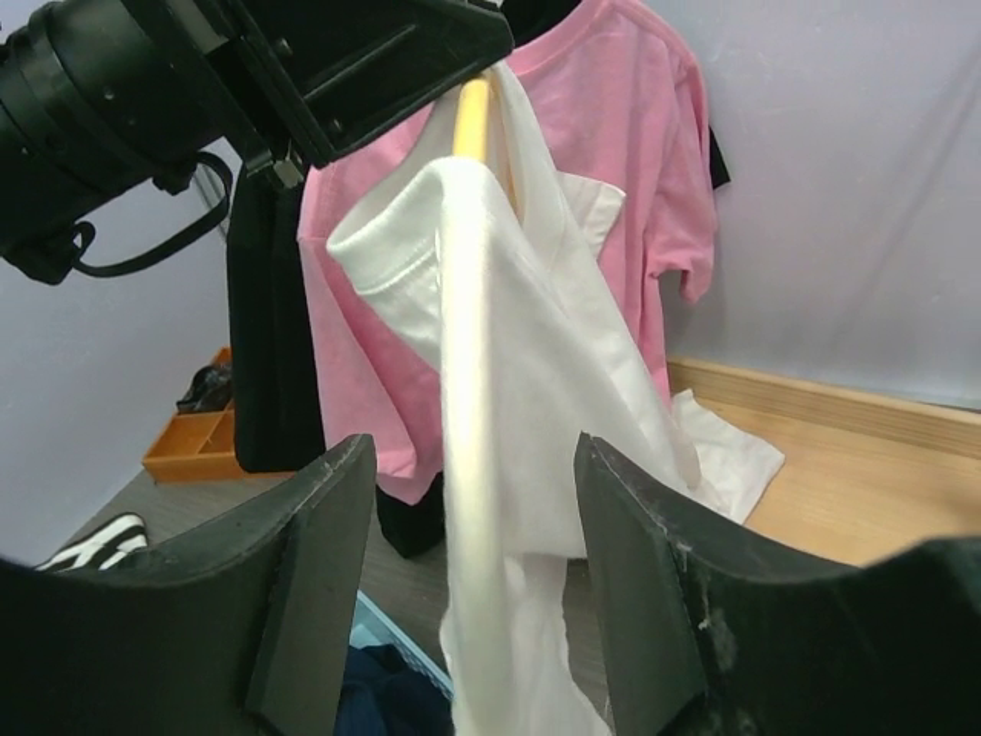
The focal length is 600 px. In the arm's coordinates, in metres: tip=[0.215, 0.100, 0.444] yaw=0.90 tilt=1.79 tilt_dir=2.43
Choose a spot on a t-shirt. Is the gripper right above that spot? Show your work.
T-shirt: pixel (610, 80)
Going straight down, the gripper lands at: (477, 461)
Gap right in the picture ≈ 0.104 m
Gap up in the picture ≈ 0.429 m
Picture right, in the arm's axes = (cos(yaw), sin(yaw)) = (cos(0.90), sin(0.90)) = (0.622, 0.783)
Picture up, in the arm's axes = (-sin(yaw), cos(yaw)) = (-0.783, 0.622)
Move = gap right × picture right + gap up × picture up = 0.104 × (0.622, 0.783) + 0.429 × (-0.783, 0.622) = (-0.271, 0.348) m
Goal = tip + move = (0.215, 0.100) + (-0.271, 0.348) = (-0.056, 0.448) m
Distance to move = √((-0.271)² + 0.348²) = 0.441 m
Lined up (within 0.02 m)? 0.441 ≥ 0.02, so no
